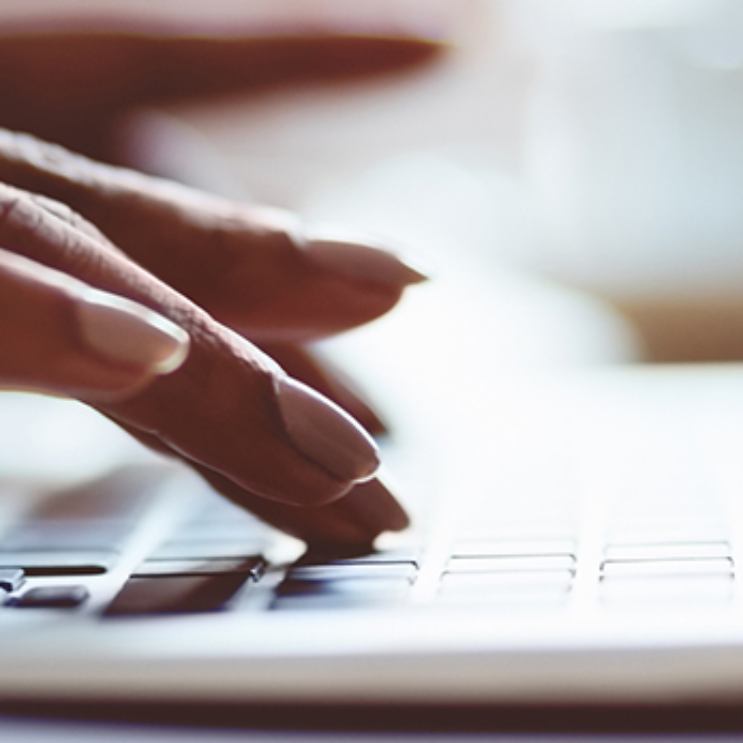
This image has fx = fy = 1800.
**Question:** Actual length of the keyboard key located at [174, 594], please. [inches]
**Answer:** 0.6

**Question:** Estimate the camera's range to the keyboard key located at [174, 594]. [inches]
**Answer:** 7.6

